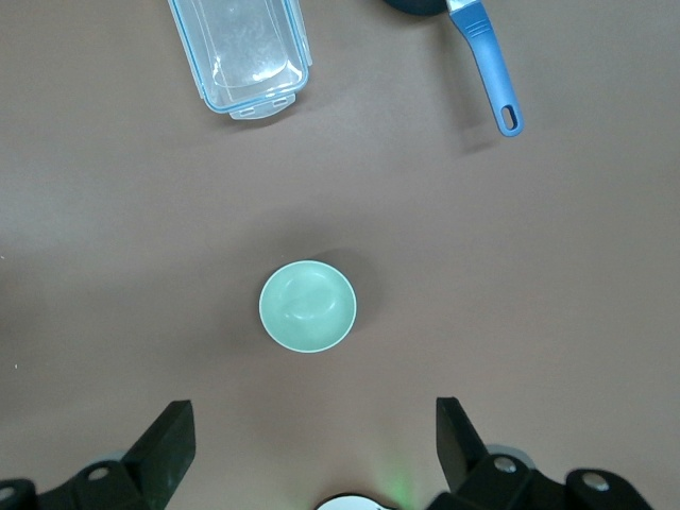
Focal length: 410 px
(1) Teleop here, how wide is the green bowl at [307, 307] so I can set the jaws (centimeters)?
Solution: Close to 13.8 cm.
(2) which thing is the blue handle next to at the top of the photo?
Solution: the blue handle is to the right of the clear plastic container.
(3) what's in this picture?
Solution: a robot gripper's black fingers reach in over a plain greyish surface with a small mint green bowl, part of a clear container and a blue-handled pan or utensil on it.
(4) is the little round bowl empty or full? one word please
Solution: empty
